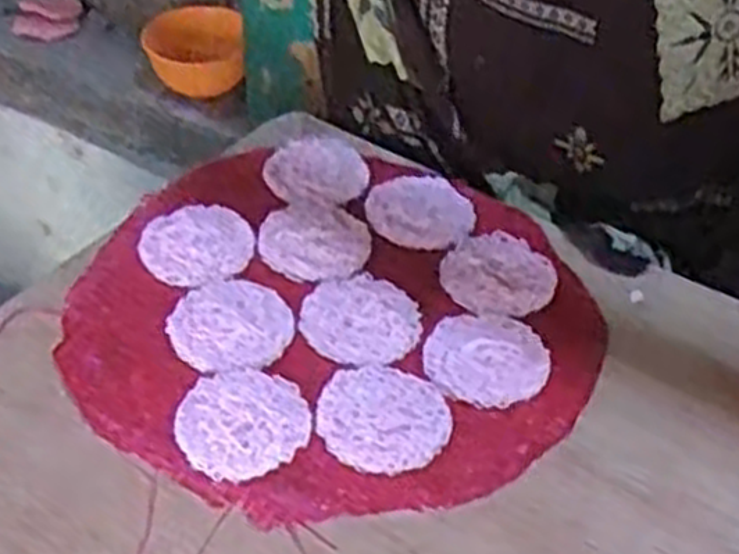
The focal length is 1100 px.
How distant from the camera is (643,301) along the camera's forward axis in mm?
752

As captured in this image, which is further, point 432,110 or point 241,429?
point 432,110

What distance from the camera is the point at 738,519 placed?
0.62 metres

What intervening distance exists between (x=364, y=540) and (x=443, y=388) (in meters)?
0.12

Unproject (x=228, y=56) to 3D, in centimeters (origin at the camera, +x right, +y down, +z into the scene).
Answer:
(-14.0, -22.0, 109.9)

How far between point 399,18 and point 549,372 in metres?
0.30

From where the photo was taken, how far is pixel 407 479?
2.064ft

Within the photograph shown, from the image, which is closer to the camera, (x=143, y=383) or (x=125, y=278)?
(x=143, y=383)

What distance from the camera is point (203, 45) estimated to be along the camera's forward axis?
1.08 metres

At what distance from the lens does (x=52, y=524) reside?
1.937 feet

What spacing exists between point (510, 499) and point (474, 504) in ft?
0.07

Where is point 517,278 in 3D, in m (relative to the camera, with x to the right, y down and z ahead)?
(0.102, 0.001, 0.758)

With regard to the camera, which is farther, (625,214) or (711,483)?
(625,214)

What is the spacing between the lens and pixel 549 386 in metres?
0.69

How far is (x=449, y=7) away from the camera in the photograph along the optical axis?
0.82 m

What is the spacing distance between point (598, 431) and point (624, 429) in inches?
0.65

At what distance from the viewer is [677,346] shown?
0.72 meters

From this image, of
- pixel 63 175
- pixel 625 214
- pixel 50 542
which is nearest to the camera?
pixel 50 542

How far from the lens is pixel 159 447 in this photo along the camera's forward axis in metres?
0.63

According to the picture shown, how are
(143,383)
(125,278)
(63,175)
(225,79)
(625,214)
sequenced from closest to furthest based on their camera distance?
1. (143,383)
2. (125,278)
3. (625,214)
4. (225,79)
5. (63,175)

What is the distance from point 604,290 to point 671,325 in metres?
0.05

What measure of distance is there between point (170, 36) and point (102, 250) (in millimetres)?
369

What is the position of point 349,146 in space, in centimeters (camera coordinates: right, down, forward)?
(-1.6, -10.3, 87.3)
